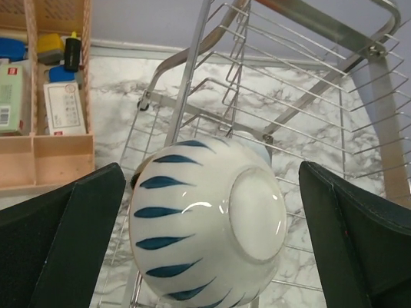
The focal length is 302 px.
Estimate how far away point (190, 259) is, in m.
0.152
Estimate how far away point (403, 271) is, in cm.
6.4
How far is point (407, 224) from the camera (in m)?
0.071
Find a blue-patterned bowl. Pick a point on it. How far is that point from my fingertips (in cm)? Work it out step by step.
Where the fingertips would meet: at (210, 168), depth ≈ 14.9 cm
Blue-patterned bowl: at (208, 227), depth ≈ 15.3 cm
Ahead = object depth - fingertip depth = 15.3 - 14.9 = 0.4 cm
Right of the fingertips ≈ -0.1 cm
Down from the fingertips ≈ 3.1 cm
Total distance = √(ahead² + right² + down²) = √(0.4² + (-0.1)² + 3.1²) = 3.1 cm
